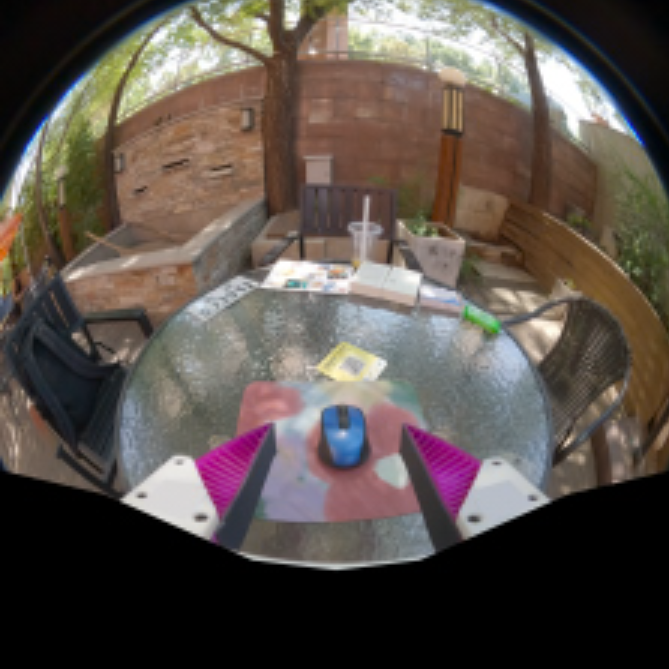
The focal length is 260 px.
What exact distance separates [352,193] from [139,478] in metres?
1.344

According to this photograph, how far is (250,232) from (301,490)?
8.793ft

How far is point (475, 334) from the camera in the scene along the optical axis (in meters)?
0.490

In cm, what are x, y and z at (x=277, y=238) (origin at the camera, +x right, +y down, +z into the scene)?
(-52.9, -88.8, 228.3)

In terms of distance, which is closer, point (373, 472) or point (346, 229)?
point (373, 472)

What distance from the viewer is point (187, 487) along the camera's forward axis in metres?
0.075

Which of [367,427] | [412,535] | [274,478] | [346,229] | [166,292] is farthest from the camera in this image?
[166,292]

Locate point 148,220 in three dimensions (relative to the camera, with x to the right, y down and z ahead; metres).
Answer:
(-2.872, -1.746, 2.969)

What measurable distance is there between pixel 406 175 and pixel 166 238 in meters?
3.541

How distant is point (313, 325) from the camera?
503mm

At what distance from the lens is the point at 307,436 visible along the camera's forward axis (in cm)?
32.5

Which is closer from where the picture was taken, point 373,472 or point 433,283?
point 373,472

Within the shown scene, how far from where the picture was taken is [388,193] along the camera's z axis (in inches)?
44.20

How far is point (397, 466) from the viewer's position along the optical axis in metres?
0.291

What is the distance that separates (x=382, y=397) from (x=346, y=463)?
126mm

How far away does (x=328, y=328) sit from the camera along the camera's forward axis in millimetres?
496

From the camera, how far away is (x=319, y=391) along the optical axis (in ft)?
1.258

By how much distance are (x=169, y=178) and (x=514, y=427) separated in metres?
4.164

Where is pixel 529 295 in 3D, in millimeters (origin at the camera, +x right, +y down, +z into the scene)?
(2038, -404, 2158)

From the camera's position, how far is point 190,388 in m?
0.374

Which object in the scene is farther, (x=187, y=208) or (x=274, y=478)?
(x=187, y=208)

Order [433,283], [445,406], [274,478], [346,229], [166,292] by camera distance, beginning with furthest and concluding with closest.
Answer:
[166,292] → [346,229] → [433,283] → [445,406] → [274,478]

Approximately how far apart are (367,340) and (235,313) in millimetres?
281
